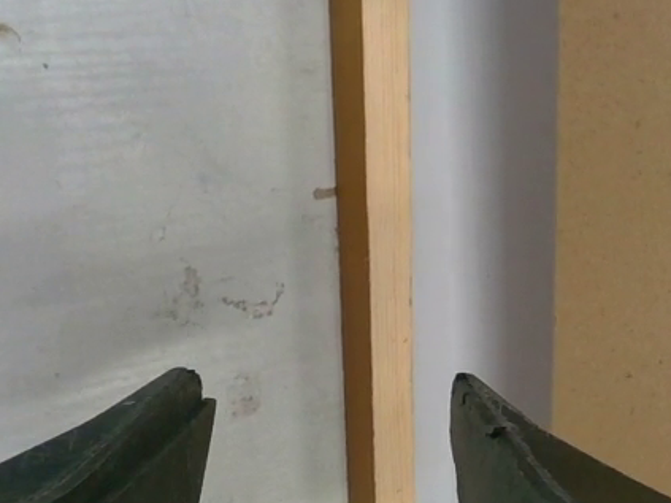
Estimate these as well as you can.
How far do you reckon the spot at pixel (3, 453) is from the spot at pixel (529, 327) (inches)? 7.2 inches
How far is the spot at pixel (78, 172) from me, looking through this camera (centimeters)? 18.3 centimeters
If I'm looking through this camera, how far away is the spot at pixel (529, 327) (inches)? 10.2 inches
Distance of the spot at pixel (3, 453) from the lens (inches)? 7.2 inches
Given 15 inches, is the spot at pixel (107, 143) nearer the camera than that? yes
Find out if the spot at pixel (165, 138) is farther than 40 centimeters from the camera no
